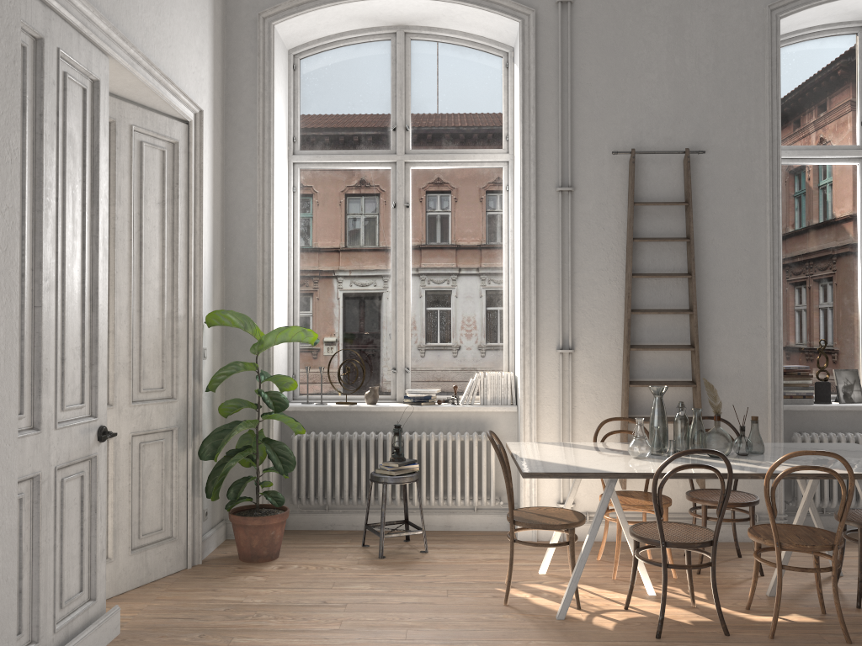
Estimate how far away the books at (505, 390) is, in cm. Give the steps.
Edges: (504, 372), (507, 405)
True size ~ 25.4 cm
Apparent size = sqrt((507 - 504)**2 + (405 - 372)**2) = 33 px
Focal length ~ 750 px
Distance = focal length * true size / apparent size = 750 * 25.4 / 33 = 577.3 cm
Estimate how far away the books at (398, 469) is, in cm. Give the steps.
Edges: (378, 468), (419, 466)
True size ~ 28.4 cm
Apparent size = sqrt((419 - 378)**2 + (468 - 466)**2) = 41 px
Distance = focal length * true size / apparent size = 750 * 28.4 / 41 = 519.5 cm
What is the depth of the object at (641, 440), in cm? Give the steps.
Edges: (635, 418), (646, 456)
True size ~ 21.8 cm
Apparent size = sqrt((646 - 635)**2 + (456 - 418)**2) = 40 px
Distance = focal length * true size / apparent size = 750 * 21.8 / 40 = 408.8 cm
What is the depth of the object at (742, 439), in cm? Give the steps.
Edges: (745, 410), (745, 455)
True size ~ 25.8 cm
Apparent size = 455 - 410 = 45 px
Distance = focal length * true size / apparent size = 750 * 25.8 / 45 = 430.0 cm
